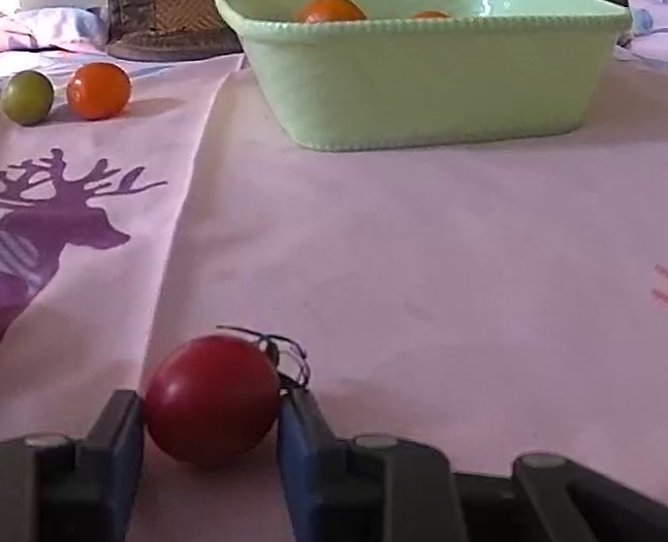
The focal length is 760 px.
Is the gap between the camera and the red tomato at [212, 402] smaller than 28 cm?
yep

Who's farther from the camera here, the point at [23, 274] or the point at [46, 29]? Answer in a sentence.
Ranking the point at [23, 274] and the point at [46, 29] by depth, the farther comes out as the point at [46, 29].

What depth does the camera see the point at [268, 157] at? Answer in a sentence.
In camera coordinates, the point at [268, 157] has a depth of 29.8 cm.

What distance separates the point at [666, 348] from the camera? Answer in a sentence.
The distance between the lens and the point at [666, 348] is 18.7 cm.

